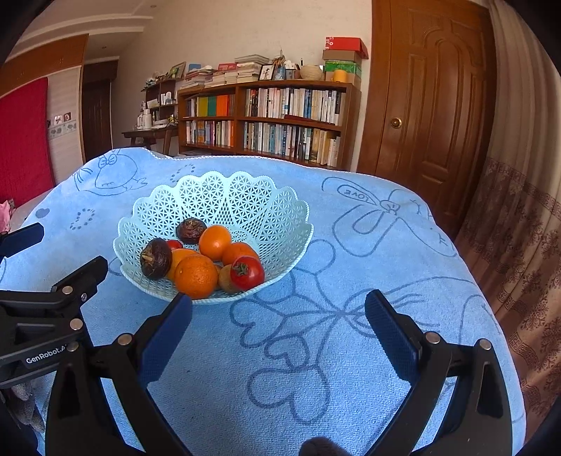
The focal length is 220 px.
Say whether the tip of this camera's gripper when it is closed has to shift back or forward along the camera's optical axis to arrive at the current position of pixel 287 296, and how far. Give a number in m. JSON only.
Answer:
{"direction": "forward", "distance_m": 0.076}

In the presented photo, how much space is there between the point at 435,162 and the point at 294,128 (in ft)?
3.035

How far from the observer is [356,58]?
89.5 centimetres

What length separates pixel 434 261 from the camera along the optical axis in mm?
258

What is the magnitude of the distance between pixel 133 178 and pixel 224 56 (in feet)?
5.613

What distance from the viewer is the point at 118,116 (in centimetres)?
308.1

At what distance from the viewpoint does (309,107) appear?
3.804 ft

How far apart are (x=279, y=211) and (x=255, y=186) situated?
0.056 m

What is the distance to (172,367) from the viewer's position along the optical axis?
13.1cm

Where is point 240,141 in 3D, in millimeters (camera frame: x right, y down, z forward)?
(-294, -687, 1534)

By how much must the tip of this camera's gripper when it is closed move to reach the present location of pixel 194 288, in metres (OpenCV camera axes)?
(-0.069, 0.009, 0.031)

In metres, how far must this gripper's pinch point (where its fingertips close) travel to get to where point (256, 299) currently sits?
0.080

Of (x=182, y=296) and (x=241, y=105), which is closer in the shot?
(x=182, y=296)

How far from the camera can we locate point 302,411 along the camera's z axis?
11.3cm

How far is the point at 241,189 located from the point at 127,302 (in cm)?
21.2

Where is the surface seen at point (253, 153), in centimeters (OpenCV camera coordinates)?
(-18.5, -57.1, 149.2)

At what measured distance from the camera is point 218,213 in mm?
300

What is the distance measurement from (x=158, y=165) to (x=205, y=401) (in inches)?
20.80

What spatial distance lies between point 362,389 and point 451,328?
0.436ft

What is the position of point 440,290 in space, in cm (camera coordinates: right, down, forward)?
(20.7, 7.6, 21.0)

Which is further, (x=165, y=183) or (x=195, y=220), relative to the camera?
(x=165, y=183)

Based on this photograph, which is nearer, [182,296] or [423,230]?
[182,296]

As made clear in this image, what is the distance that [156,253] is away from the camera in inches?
6.73

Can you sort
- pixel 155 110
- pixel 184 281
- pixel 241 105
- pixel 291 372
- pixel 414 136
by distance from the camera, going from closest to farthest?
pixel 291 372, pixel 184 281, pixel 414 136, pixel 241 105, pixel 155 110

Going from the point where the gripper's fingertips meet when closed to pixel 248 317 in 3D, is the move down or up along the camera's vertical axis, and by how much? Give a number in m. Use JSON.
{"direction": "down", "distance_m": 0.041}

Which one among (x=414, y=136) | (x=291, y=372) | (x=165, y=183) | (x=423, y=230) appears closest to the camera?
(x=291, y=372)

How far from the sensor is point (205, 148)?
67.66 inches
